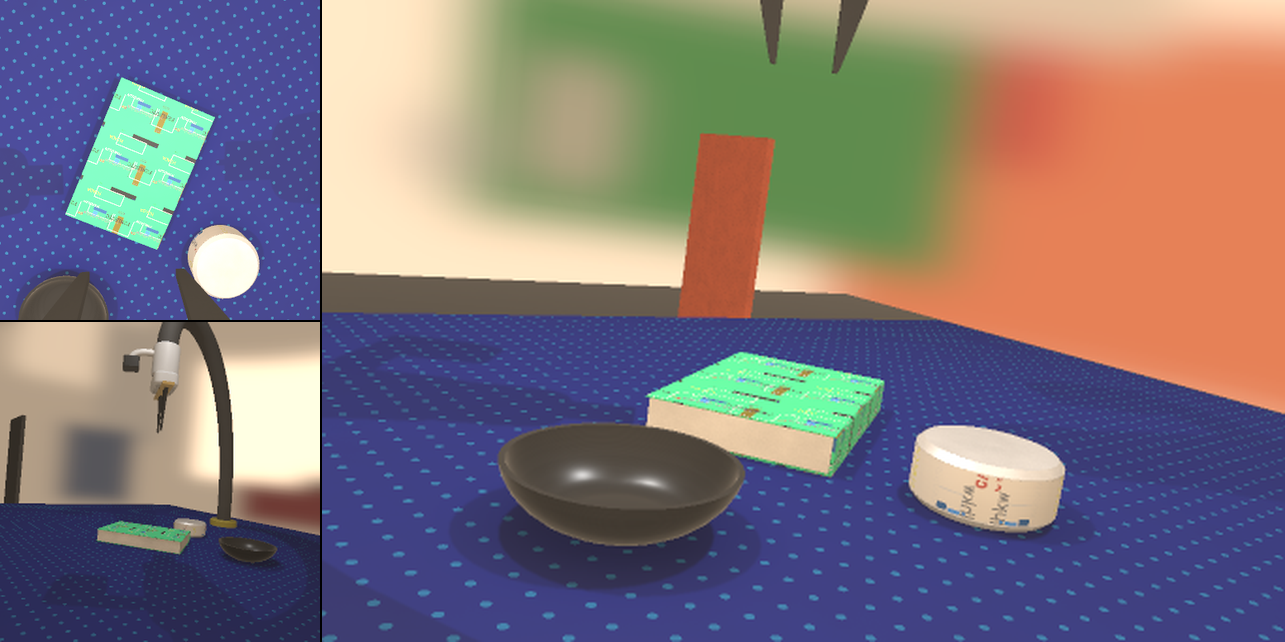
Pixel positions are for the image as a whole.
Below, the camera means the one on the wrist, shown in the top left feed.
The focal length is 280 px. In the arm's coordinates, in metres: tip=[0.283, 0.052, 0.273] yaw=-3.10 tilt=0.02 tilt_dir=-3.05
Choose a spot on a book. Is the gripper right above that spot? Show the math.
Book: at (139, 164)
Where the gripper would land: (126, 171)
Offset right in the image ~ 0.015 m
Offset up in the image ~ 0.008 m
Image right, in the arm's axes = (cos(yaw), sin(yaw)) = (cos(-3.10), sin(-3.10)) = (-0.999, -0.042)
Image up, in the arm's axes = (-sin(yaw), cos(yaw)) = (0.042, -0.999)
Move = offset right * image right + offset up * image up = 0.015 * (-0.999, -0.042) + 0.008 * (0.042, -0.999) = (-0.015, -0.009) m
Goal = tip + move = (0.283, 0.052) + (-0.015, -0.009) = (0.268, 0.043) m
Length of the move = sqrt((-0.015)**2 + (-0.009)**2) = 0.017 m
Lined up (within 0.02 m)? 0.017 < 0.02, so yes
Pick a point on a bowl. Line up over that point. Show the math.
Bowl: at (50, 296)
Where the gripper would land: (126, 171)
Offset right in the image ~ -0.104 m
Offset up in the image ~ -0.169 m
Image right, in the arm's axes = (cos(yaw), sin(yaw)) = (cos(-3.10), sin(-3.10)) = (-0.999, -0.042)
Image up, in the arm's axes = (-sin(yaw), cos(yaw)) = (0.042, -0.999)
Move = offset right * image right + offset up * image up = -0.104 * (-0.999, -0.042) + (-0.169) * (0.042, -0.999) = (0.097, 0.173) m
Goal = tip + move = (0.283, 0.052) + (0.097, 0.173) = (0.380, 0.225) m
Length of the move = sqrt(0.097**2 + 0.173**2) = 0.198 m
Lined up before the move (within 0.02 m)? 0.198 >= 0.02, so no
